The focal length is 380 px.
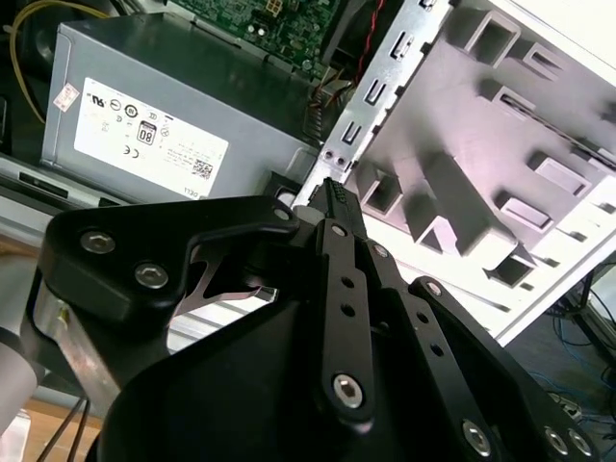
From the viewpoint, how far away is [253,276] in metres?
0.112

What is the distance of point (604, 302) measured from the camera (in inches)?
51.73

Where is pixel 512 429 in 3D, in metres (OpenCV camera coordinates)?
(0.045, 0.045, 0.083)

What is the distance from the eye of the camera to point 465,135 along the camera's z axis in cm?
35.0

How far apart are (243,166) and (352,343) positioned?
6.05 inches

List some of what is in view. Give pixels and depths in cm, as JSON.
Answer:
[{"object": "grey tray", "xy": [428, 106], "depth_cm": 33.8}]

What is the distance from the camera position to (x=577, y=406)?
6.027ft

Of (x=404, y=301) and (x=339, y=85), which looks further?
(x=339, y=85)

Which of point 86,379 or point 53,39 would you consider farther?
point 53,39

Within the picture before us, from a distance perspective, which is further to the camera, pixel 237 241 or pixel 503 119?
pixel 503 119

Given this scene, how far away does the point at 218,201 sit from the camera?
0.358 ft

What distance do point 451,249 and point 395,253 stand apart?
0.061 metres

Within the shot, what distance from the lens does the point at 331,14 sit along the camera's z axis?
0.294m

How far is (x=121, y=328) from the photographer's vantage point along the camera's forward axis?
7.3cm

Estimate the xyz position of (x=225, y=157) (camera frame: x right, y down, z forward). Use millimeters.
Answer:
(-45, -39, 210)

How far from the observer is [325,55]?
179mm

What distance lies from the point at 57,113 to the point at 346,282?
19.0 cm

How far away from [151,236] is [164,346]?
25 mm
